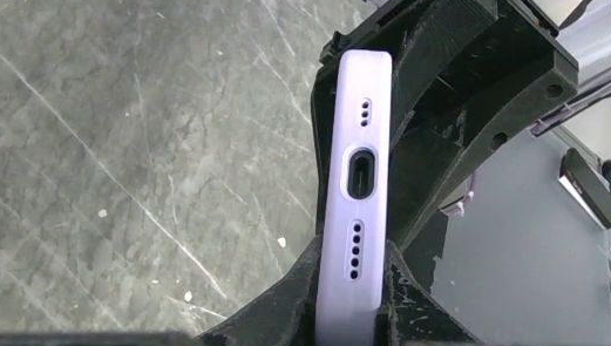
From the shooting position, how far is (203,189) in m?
0.485

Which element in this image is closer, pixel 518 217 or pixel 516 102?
pixel 516 102

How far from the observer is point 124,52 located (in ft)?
1.669

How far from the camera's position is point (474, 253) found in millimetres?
642

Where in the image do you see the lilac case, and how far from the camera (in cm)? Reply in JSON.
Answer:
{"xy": [358, 137], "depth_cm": 11.3}

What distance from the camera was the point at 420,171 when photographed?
241mm

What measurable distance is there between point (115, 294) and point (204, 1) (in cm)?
33.9

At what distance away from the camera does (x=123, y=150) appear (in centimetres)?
46.3

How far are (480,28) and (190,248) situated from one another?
334 millimetres

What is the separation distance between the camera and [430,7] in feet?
0.631

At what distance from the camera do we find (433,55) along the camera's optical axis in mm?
200

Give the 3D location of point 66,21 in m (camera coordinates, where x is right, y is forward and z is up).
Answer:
(-0.211, 0.491, 0.135)

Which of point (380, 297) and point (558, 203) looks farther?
point (558, 203)

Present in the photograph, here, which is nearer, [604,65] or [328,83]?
[328,83]

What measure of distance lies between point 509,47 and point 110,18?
1.373 ft

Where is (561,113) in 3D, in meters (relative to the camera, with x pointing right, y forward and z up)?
(0.442, 0.826, 0.104)

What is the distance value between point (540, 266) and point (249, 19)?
1.732 ft

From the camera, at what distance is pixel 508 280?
2.147 feet
